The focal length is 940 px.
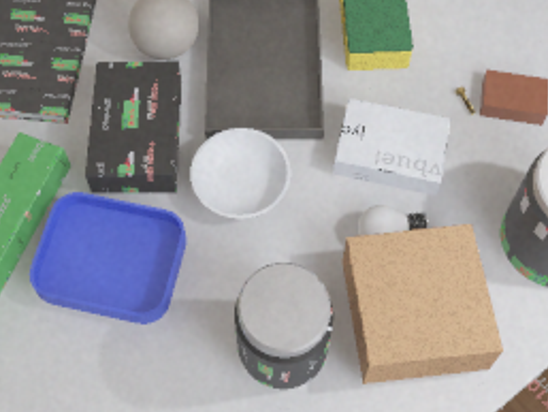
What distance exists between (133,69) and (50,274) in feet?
0.646

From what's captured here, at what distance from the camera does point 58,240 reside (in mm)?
813

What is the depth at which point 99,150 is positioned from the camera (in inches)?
31.91

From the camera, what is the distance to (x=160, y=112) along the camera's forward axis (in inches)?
32.54

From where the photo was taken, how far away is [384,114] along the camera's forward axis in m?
0.837

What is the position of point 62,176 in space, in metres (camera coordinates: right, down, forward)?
(-0.189, -0.027, 0.834)

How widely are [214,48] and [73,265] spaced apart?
0.250 m

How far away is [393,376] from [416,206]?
6.11 inches

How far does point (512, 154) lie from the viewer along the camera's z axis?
0.852 m

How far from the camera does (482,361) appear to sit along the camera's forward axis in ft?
2.450

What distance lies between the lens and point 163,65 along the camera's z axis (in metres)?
0.847

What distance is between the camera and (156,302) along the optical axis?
31.14 inches

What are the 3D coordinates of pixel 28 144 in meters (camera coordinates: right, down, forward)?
(-0.215, -0.054, 0.813)

